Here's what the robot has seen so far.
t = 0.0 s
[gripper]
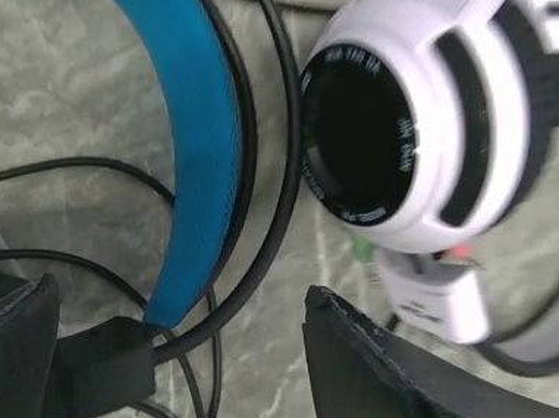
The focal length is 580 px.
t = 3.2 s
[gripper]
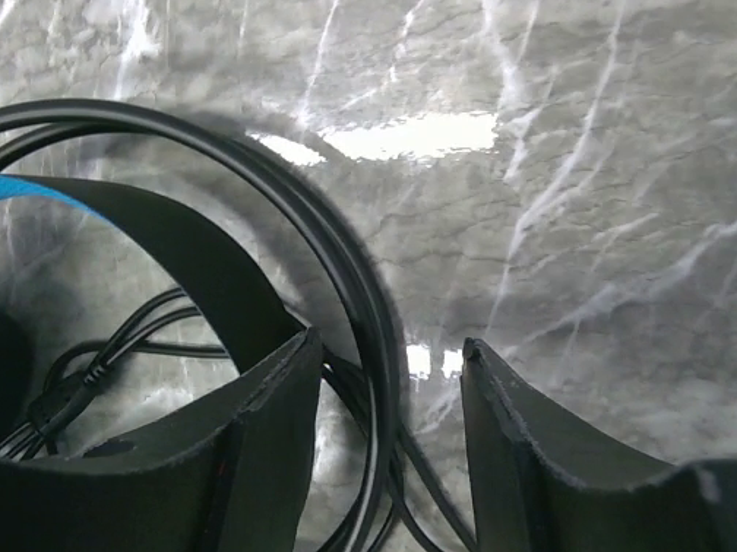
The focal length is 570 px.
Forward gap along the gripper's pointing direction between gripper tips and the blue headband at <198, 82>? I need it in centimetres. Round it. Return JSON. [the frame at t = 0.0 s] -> {"value_cm": 10}
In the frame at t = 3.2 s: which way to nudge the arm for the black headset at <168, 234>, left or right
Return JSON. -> {"value": "left"}
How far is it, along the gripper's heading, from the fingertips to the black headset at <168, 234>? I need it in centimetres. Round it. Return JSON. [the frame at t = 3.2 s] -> {"value_cm": 3}
